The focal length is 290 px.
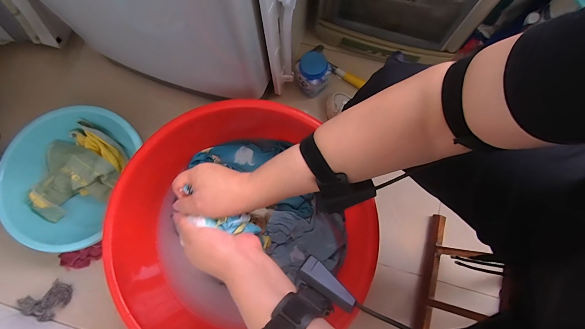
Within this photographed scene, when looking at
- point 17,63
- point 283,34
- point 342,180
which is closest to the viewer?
point 342,180

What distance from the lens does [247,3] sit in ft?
1.655

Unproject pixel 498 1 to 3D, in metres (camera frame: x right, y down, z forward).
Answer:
(0.472, -0.373, 0.665)

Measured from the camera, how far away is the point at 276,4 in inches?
22.02

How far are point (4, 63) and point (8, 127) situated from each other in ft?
0.666

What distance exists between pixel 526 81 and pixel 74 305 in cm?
101.1

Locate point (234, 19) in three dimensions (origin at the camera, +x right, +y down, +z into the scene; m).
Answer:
(-0.101, -0.252, 0.504)

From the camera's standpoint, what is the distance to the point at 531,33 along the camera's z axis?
0.219 meters

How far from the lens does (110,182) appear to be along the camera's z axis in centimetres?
78.1

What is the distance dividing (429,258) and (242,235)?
0.576 m

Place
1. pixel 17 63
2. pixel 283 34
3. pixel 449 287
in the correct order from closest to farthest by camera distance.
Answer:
pixel 283 34 → pixel 449 287 → pixel 17 63

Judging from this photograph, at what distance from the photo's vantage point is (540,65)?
237 millimetres

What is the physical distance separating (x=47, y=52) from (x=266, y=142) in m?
0.738

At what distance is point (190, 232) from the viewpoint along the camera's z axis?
1.134 feet

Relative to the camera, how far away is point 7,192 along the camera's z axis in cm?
71.2

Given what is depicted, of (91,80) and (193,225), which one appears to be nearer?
(193,225)

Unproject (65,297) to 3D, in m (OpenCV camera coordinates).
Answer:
(-0.581, 0.340, 0.742)

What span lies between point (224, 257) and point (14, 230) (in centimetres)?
67.4

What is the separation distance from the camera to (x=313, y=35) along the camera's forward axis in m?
0.880

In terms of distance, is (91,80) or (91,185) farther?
(91,80)

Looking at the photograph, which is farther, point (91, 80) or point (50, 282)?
point (91, 80)

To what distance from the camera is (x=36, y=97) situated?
938 millimetres

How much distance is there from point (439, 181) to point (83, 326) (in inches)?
35.60
